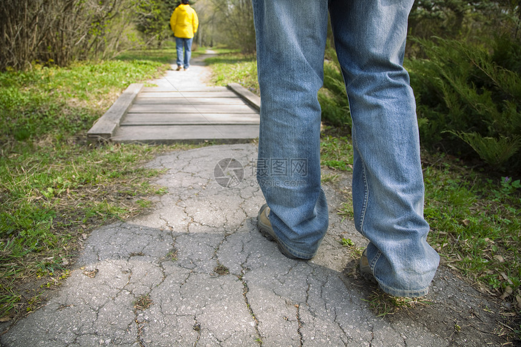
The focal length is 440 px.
1. Depth estimate for the wooden footbridge at x=180, y=112, please. A rough figure will do. Tell me briefly.
I'd say 344cm.
2. What distance separates the gray sneaker at x=269, y=230 from the camera? A rough figure will do. Tell me briefly.
Looks like 175cm.
3. What's the camera depth reading for the wooden plank at x=186, y=134? A rough figure will do. Tell me briefly.
Around 284cm.
